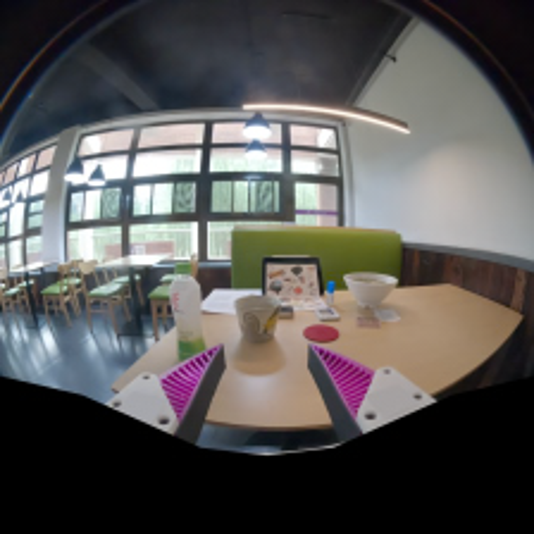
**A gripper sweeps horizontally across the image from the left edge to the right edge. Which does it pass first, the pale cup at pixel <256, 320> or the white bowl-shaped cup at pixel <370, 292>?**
the pale cup

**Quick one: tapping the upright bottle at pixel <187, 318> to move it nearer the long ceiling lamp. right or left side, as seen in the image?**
left

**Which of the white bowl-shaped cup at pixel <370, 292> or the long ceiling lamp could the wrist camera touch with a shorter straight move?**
the white bowl-shaped cup

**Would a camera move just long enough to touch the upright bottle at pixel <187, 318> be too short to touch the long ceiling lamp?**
yes

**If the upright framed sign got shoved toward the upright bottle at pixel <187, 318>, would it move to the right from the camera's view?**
no

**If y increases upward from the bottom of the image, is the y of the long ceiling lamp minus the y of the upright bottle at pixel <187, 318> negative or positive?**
positive

